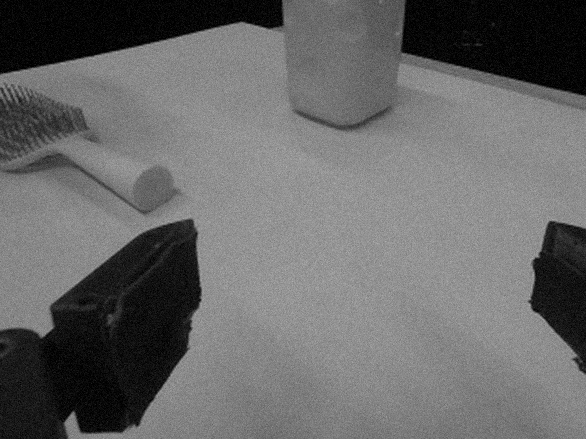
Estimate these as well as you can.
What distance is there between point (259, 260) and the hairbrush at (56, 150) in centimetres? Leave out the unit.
18.5
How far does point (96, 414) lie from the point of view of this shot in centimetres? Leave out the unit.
6.9
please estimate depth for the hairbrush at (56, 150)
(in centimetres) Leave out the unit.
30.1
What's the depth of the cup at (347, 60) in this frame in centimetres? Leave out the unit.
30.3
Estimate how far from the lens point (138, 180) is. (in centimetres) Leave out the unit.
25.2
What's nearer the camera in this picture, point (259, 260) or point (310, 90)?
point (259, 260)
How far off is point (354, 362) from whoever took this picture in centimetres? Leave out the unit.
17.1
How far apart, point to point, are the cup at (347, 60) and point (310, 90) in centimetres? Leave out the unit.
4.7
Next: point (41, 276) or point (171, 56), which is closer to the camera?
point (41, 276)
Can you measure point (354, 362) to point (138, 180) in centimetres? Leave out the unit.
16.9
